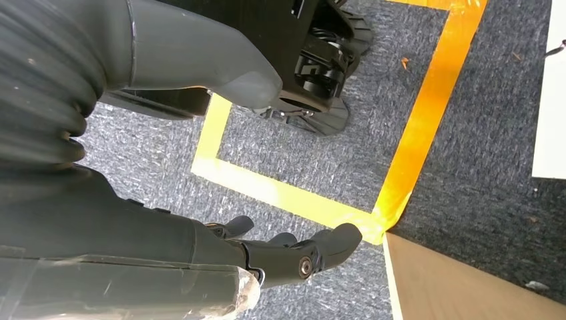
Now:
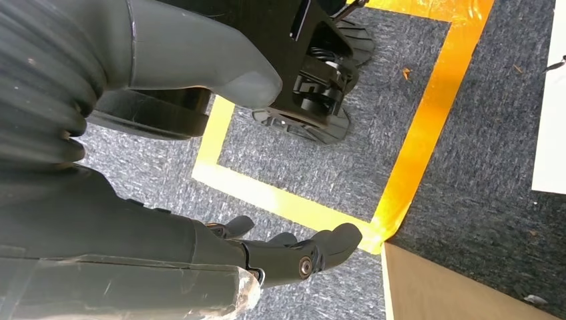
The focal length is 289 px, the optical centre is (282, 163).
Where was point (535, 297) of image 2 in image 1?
[537, 283]
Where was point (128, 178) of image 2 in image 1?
[127, 174]
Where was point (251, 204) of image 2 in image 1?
[251, 197]
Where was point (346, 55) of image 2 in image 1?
[346, 36]
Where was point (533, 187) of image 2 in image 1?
[533, 174]
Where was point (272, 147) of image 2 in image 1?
[272, 139]
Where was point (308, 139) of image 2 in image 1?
[308, 131]
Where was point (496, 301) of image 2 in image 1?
[498, 287]
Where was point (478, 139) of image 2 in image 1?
[478, 127]
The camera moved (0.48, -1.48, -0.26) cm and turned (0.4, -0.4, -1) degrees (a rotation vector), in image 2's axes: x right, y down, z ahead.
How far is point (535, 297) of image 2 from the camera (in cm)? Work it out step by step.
Match in image 1: (537, 283)
Lens distortion: small
Corrected for the turn = (537, 283) rotated by (-0.4, 0.4, 1) degrees = (539, 291)
Shift in y = 291 - 297 = -6 px, too small to triangulate
Estimated depth ≈ 58.0 cm
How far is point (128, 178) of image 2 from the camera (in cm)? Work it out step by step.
Match in image 1: (127, 174)
Lens distortion: small
Corrected for the turn = (127, 174) rotated by (-0.4, 0.4, 1) degrees = (129, 173)
Shift in y = 173 - 178 = -5 px, too small to triangulate
Estimated depth ≈ 89.2 cm
